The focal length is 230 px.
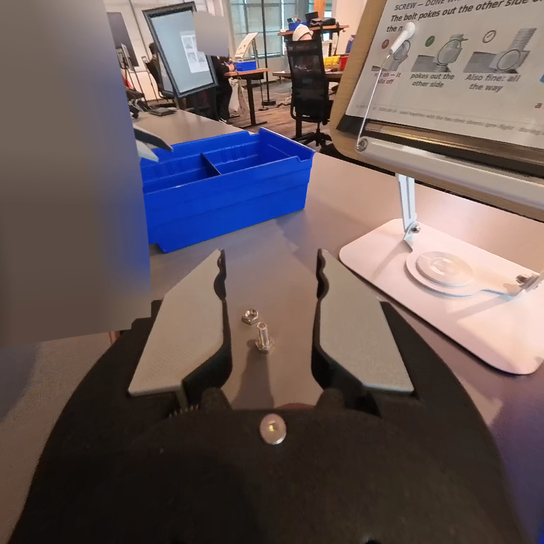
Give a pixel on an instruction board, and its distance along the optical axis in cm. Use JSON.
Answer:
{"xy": [459, 73], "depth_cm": 17.1}

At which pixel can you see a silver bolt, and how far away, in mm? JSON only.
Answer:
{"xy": [263, 337], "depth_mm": 221}

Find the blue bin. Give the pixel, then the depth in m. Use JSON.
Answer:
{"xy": [223, 203], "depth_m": 0.349}

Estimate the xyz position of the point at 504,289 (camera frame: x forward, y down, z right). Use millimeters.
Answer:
(260, 21, 266)

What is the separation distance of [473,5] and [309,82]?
283.8cm

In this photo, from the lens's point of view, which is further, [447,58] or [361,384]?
[447,58]

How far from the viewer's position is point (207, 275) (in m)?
0.106

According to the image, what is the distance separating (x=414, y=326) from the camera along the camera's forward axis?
0.245m

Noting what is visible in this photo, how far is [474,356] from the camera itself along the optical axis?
219mm

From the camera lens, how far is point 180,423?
0.050 m

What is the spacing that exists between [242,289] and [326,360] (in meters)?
0.238

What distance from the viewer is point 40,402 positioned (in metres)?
0.214

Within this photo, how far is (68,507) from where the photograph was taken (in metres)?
0.042

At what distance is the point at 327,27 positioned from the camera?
12.690 feet

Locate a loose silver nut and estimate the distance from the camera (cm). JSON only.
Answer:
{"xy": [250, 316], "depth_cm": 26.7}

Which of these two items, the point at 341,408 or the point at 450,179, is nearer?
the point at 341,408

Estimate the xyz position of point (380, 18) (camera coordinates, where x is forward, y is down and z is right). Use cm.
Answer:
(21.2, -23.5, 10.1)

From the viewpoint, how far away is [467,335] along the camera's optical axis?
23.0cm

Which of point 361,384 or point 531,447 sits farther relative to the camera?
point 531,447

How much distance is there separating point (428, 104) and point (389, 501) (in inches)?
10.07

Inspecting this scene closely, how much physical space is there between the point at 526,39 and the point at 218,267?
239mm
